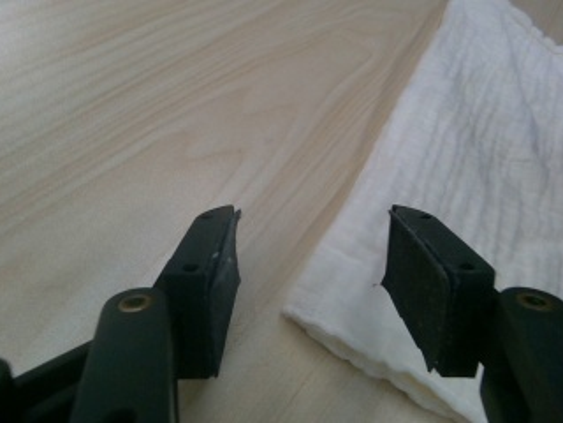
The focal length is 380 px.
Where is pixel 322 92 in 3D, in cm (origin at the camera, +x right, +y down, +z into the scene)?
(2.1, -6.1, 19.6)

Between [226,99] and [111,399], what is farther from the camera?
[226,99]

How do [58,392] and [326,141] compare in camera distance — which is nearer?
[58,392]

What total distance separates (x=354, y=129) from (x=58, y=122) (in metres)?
0.129

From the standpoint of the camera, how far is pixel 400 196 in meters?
0.169

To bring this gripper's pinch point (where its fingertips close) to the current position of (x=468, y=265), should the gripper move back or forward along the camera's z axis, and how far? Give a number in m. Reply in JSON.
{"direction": "back", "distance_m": 0.040}

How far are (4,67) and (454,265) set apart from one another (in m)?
0.175

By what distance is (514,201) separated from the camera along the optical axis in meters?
0.197

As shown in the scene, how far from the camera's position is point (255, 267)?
0.139 meters

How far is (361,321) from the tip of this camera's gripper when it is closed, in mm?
42

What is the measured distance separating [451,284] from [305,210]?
0.294 feet

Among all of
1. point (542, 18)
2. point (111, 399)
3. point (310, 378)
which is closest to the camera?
point (111, 399)

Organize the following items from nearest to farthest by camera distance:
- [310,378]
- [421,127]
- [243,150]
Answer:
[310,378], [243,150], [421,127]

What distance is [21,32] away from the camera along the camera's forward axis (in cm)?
15.9

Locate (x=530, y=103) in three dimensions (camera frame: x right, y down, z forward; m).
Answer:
(0.157, -0.068, 0.241)

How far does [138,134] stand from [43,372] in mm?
109

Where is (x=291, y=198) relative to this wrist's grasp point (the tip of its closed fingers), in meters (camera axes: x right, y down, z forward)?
(-0.004, -0.013, 0.045)

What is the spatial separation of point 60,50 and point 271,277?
131mm

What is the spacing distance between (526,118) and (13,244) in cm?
26.3

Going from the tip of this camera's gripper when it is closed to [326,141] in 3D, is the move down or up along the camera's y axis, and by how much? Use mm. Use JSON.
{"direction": "up", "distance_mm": 40}

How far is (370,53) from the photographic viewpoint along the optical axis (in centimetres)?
22.4

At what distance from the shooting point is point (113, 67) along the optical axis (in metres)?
0.164

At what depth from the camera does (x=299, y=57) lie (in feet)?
0.669

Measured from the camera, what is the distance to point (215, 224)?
0.093m

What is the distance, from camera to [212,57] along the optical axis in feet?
0.605

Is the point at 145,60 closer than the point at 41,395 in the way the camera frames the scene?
No

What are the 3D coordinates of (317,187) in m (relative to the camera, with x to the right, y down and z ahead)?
(0.015, -0.010, 0.165)
